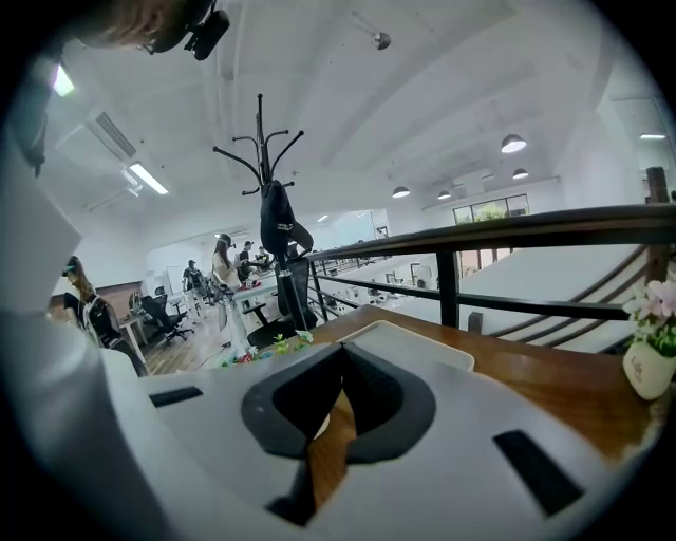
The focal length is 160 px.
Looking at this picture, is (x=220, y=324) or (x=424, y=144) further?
(x=424, y=144)

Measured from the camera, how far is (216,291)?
1.789 meters

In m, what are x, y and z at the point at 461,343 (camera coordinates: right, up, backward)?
(0.299, -0.193, -0.323)

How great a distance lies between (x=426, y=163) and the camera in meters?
4.211

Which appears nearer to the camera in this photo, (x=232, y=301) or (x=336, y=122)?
(x=232, y=301)

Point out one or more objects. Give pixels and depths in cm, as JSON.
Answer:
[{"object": "tray", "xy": [423, 347], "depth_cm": 33.9}]

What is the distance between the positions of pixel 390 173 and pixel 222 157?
4.762 meters

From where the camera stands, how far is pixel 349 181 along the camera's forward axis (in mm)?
4377

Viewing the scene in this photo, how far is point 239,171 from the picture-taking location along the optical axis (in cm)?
316.2

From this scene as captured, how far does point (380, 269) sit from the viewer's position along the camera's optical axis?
4.659 m

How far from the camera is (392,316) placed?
0.569m

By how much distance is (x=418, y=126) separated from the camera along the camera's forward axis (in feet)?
9.068

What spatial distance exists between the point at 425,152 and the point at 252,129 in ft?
14.385

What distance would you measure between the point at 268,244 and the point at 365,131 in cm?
394.8

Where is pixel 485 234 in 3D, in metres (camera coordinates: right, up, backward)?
(0.373, 0.086, -0.329)

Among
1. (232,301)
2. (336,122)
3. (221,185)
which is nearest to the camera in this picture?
(232,301)

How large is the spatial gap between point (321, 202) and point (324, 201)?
98 mm

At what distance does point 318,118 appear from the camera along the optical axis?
7.969ft
